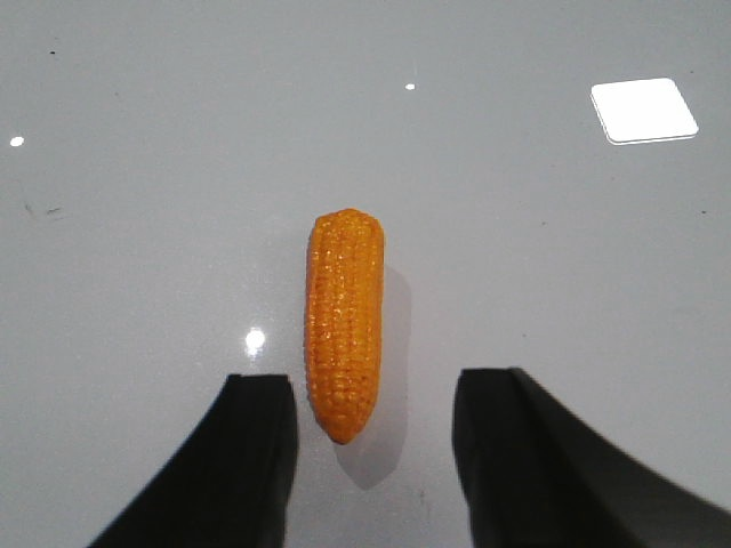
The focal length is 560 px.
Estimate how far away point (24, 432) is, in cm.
31.7
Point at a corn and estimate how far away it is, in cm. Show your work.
Location: (346, 240)
Endpoints: (339, 442), (347, 209)
Apparent size = √((347 - 339)² + (442 - 209)²) = 233 px
True size ≈ 13.3 cm
Depth = focal length · true size / apparent size = 560 · 13.3 / 233 = 32.0 cm
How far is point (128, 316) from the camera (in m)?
0.357
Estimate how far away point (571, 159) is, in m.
0.399
